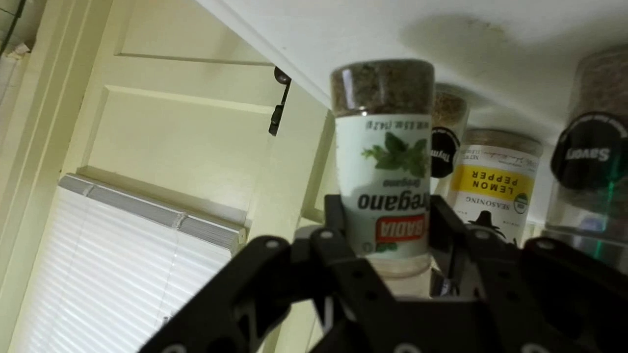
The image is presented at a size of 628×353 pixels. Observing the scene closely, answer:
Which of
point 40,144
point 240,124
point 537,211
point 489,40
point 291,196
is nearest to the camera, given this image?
point 489,40

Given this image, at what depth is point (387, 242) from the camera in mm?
142

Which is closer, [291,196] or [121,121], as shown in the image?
[291,196]

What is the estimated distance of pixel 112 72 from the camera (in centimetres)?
113.3

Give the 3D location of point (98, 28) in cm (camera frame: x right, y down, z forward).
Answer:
(-70.7, -48.6, 117.1)

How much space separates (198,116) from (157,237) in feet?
1.042

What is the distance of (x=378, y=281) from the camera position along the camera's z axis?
9.3cm

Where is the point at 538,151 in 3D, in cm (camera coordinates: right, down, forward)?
(18.6, -2.2, 30.2)

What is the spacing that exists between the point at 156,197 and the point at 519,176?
0.889 metres

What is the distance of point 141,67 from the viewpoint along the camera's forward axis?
1.067 metres

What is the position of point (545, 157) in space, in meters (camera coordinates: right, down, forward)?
(0.218, -0.020, 0.342)

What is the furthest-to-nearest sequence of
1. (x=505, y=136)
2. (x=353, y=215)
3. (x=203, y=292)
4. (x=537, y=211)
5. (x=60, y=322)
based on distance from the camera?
1. (x=60, y=322)
2. (x=537, y=211)
3. (x=505, y=136)
4. (x=353, y=215)
5. (x=203, y=292)

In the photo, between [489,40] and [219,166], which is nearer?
[489,40]

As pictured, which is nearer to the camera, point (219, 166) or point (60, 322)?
point (219, 166)

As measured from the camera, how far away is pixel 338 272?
96 mm

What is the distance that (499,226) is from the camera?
0.946ft

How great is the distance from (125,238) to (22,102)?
1.999ft

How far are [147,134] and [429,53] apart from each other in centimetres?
98.1

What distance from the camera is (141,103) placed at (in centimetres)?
105.1

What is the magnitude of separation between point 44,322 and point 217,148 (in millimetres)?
751

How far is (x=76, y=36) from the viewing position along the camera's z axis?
3.737 feet

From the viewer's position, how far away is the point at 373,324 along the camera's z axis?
76 mm

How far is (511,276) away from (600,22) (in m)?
0.109
